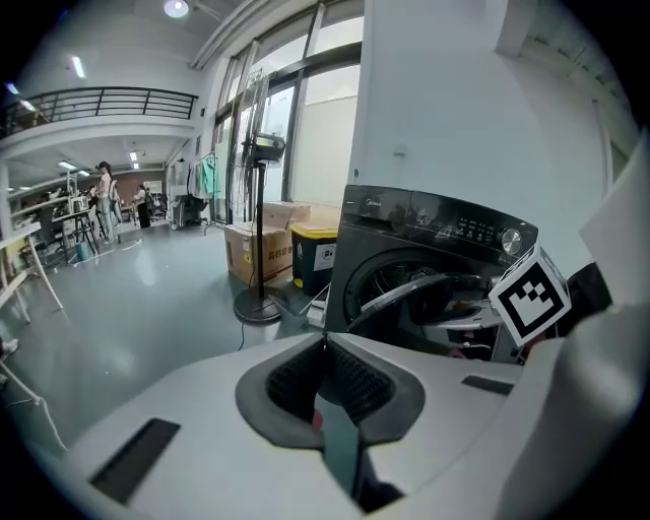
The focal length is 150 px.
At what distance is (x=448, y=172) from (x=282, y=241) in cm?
144.5

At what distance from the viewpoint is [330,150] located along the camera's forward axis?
4.889ft

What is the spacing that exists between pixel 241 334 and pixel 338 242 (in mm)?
846

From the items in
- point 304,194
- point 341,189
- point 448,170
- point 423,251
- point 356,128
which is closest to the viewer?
point 423,251

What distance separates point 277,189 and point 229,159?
1.63 metres

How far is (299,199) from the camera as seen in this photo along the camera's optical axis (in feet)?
6.22

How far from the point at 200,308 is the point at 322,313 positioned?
93.8 centimetres

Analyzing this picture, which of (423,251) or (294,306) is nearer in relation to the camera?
(423,251)

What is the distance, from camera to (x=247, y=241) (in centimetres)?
112.8

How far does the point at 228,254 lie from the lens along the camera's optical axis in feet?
4.55

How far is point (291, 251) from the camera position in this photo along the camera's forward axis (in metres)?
1.55

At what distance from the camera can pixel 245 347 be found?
76.2 cm

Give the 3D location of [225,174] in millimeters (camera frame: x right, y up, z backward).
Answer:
(-2019, 1707, -2568)

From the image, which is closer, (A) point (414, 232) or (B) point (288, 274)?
(A) point (414, 232)

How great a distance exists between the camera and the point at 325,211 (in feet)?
5.61

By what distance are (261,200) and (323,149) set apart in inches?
46.56

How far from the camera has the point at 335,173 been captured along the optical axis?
152.9 centimetres

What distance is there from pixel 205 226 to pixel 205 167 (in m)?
1.32

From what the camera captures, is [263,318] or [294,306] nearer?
[263,318]

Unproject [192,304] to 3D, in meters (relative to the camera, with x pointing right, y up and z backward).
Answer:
(-1.055, -0.366, -0.966)

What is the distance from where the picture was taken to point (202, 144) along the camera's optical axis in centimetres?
250.4

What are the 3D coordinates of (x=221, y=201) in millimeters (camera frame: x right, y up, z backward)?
(-2361, 1291, -2999)

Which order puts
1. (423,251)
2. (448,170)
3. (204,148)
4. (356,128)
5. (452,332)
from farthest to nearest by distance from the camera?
(204,148) > (356,128) > (448,170) > (423,251) > (452,332)
